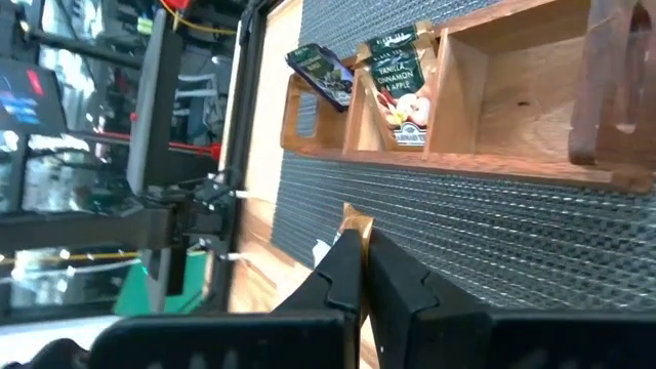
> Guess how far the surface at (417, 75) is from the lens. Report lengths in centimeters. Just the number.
19.5
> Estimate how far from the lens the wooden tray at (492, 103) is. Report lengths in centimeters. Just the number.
19.1
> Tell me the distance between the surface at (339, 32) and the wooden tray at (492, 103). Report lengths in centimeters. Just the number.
22.4
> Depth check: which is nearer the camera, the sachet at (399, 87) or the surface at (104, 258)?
sachet at (399, 87)
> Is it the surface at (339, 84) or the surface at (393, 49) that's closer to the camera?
surface at (393, 49)
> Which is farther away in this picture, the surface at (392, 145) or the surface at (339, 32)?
surface at (339, 32)
